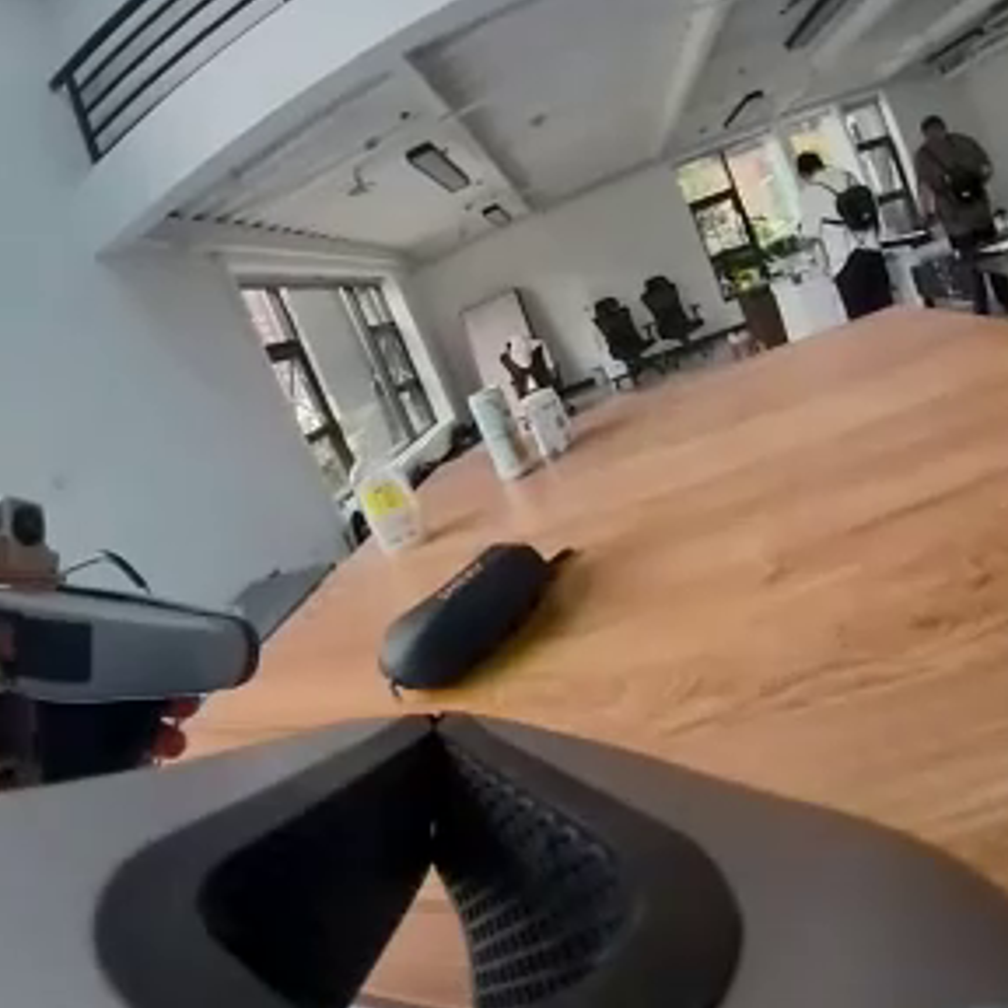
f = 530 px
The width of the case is 63 millimetres.
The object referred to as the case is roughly 161 millimetres long.
